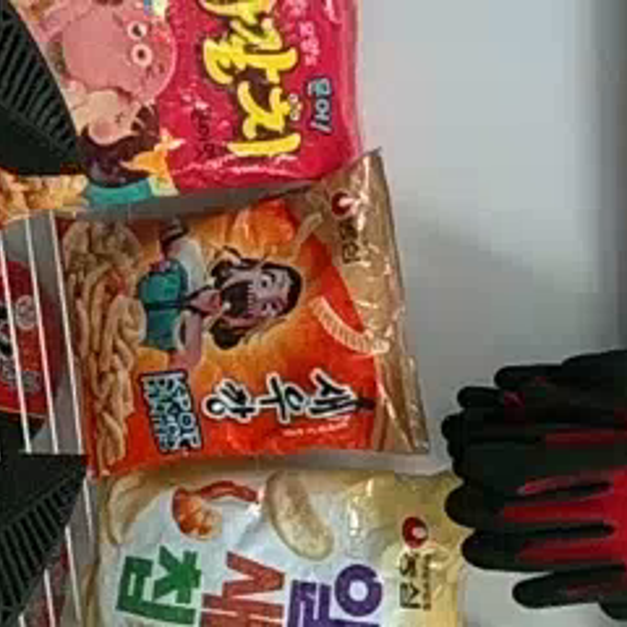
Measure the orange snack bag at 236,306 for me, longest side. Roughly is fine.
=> about 205 mm
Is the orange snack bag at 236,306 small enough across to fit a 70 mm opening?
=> no
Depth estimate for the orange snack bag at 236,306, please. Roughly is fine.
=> about 325 mm
